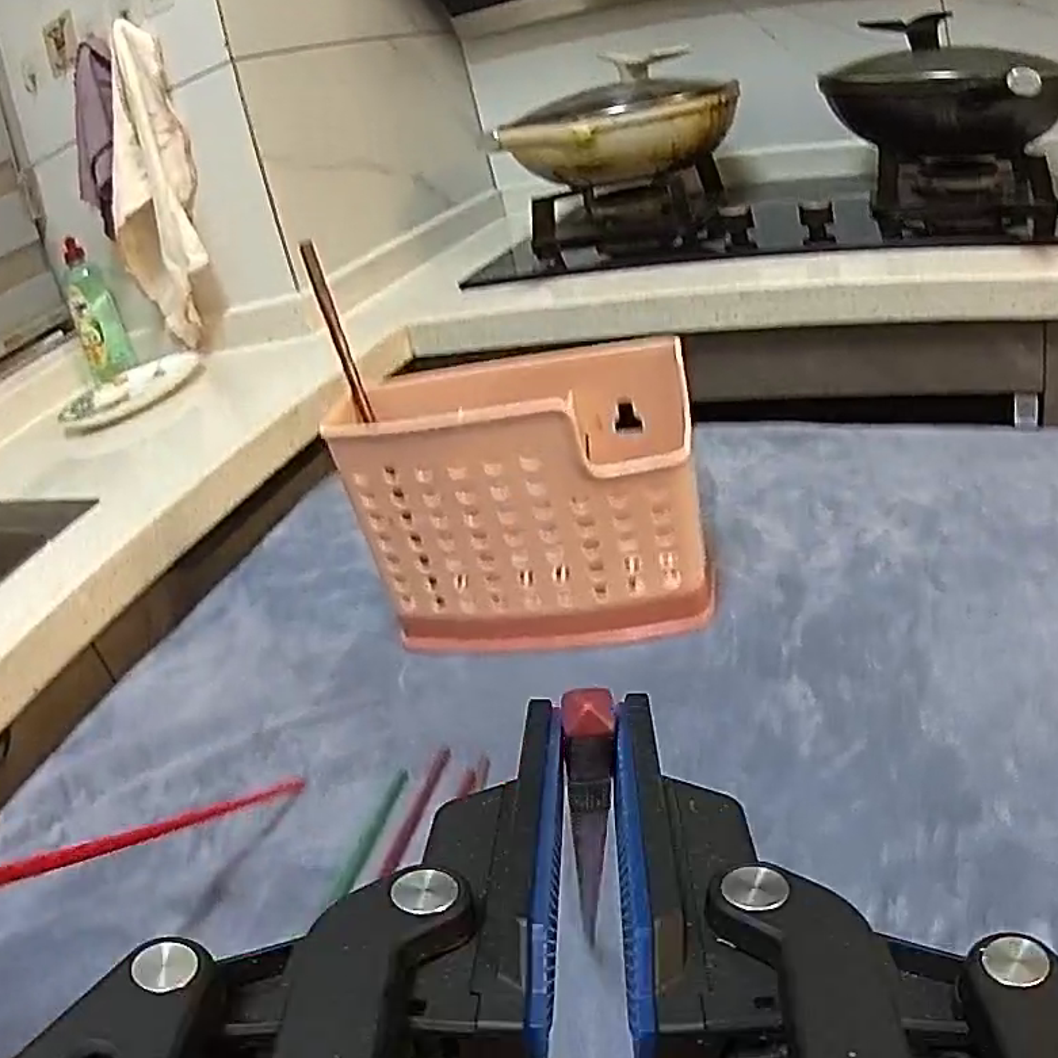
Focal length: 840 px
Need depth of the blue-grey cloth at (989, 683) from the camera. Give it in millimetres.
369 mm
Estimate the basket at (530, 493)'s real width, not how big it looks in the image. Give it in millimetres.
182 mm
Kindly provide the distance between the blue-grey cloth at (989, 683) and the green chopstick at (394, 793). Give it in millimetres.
294 mm
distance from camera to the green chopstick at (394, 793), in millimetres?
388 mm
